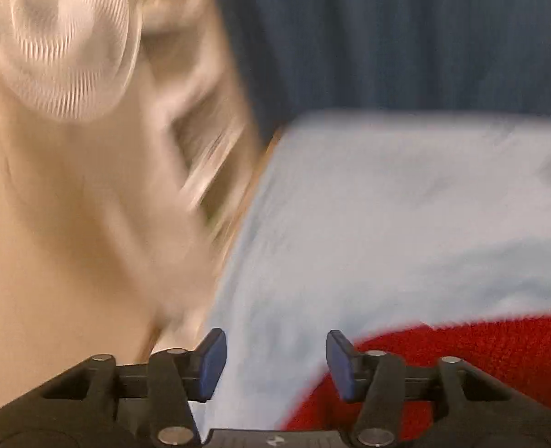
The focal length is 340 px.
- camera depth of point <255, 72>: 113 centimetres.
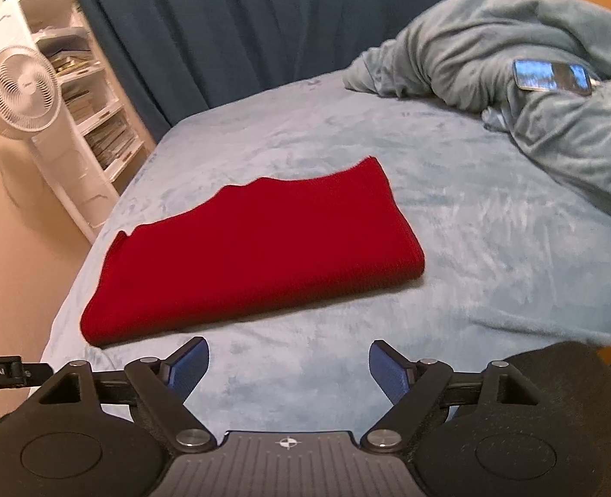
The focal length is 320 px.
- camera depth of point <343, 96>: 108 centimetres.
